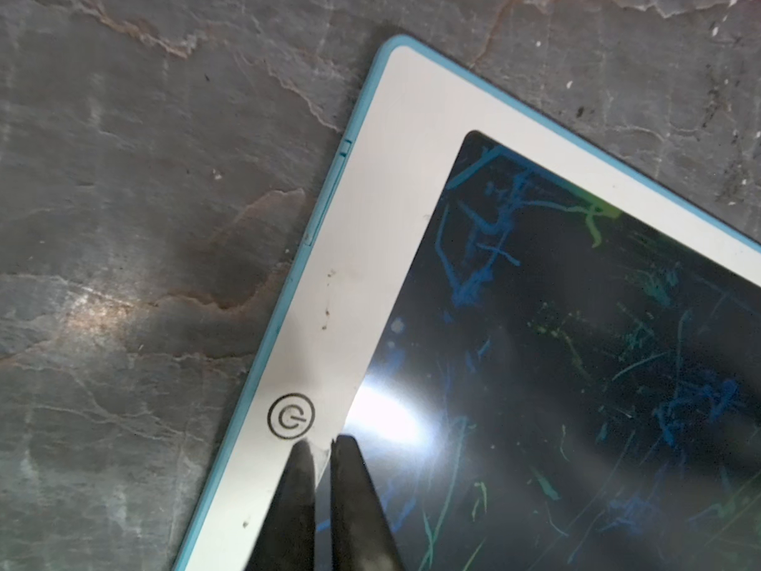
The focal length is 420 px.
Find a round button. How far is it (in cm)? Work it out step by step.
Pixel: (294, 412)
Opposite edges: (267, 416), (314, 416)
Size in the image = 314 − 267 = 47 px
Actual size ≈ 1.3 cm
Distance from the camera = focal length × actual size / size in the image = 420 × 1.3 / 47 = 11.6 cm
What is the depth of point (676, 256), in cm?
13.3
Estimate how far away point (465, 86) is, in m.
0.109
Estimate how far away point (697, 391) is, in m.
0.144
